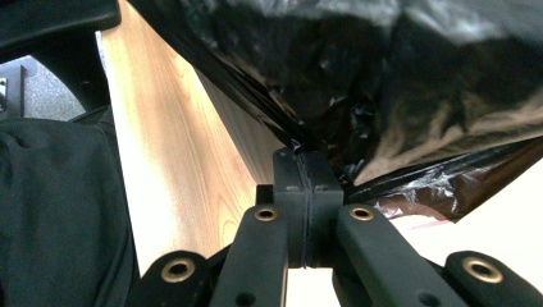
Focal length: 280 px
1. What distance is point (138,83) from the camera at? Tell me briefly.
Its depth is about 0.379m.
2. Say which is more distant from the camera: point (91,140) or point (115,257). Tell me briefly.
I think point (91,140).
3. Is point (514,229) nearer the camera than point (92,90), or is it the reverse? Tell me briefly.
Point (514,229) is the nearer one.
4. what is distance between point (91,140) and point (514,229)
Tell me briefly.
Around 0.505m.
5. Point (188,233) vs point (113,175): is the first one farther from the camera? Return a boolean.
False
